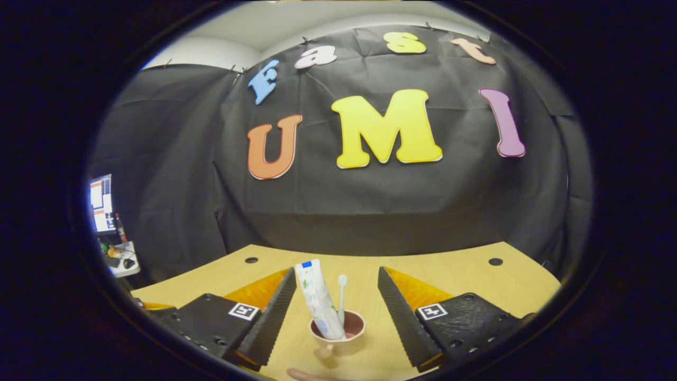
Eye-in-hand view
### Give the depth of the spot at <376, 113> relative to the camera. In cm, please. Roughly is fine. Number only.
51

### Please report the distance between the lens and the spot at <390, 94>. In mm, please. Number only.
493

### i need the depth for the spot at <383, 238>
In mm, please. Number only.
494

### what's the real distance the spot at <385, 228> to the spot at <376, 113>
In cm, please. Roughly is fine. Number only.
43

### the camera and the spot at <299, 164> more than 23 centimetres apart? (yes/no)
yes

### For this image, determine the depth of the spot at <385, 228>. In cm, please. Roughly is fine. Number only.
49

